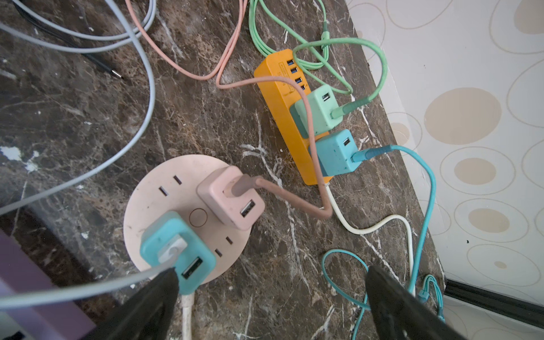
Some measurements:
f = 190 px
Operator: Tell me if the teal plug located at (169, 234) is on the right or left side of the gripper as shown in the photo.
Robot: left
Operator: Looking at this image, is the gripper to the left of the purple power strip located at (55, 321)? Answer yes or no.
Robot: no
Operator: Moving the purple power strip located at (55, 321) toward the teal plug located at (169, 234): up or down, as seen in the picture?
Robot: up
